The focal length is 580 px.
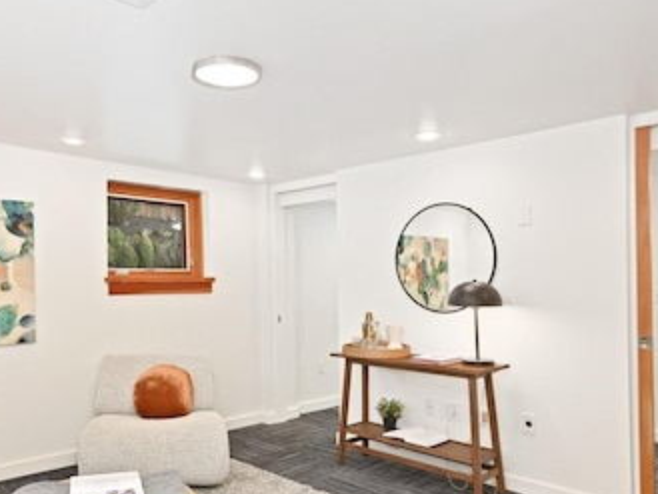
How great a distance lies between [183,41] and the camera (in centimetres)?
214

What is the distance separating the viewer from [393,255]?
14.4 feet

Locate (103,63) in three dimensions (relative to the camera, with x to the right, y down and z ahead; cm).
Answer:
(-94, -75, 233)

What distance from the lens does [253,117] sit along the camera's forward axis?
3.18 meters

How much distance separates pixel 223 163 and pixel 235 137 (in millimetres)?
799

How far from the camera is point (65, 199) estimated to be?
3.96 metres

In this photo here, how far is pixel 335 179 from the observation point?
16.0 feet

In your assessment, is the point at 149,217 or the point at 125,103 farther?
the point at 149,217

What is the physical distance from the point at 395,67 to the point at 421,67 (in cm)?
11

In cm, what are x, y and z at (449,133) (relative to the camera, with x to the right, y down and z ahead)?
(71, -68, 369)

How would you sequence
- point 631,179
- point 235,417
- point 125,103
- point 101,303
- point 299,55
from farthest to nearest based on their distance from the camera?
1. point 235,417
2. point 101,303
3. point 631,179
4. point 125,103
5. point 299,55

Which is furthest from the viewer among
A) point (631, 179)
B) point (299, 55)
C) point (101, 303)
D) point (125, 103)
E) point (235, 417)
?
point (235, 417)

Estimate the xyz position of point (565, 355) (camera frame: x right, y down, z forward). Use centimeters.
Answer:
(136, 65, 354)

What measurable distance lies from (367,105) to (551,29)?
3.32 ft

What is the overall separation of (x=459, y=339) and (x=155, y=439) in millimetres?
2108

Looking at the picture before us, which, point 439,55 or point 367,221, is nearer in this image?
point 439,55

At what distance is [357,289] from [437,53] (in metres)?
2.46

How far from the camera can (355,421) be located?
183 inches

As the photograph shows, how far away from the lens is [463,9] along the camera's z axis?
6.67 feet

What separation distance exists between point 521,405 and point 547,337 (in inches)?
18.2

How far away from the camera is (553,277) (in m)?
3.61

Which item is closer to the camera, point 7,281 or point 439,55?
point 439,55

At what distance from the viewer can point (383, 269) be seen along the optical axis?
4444 mm
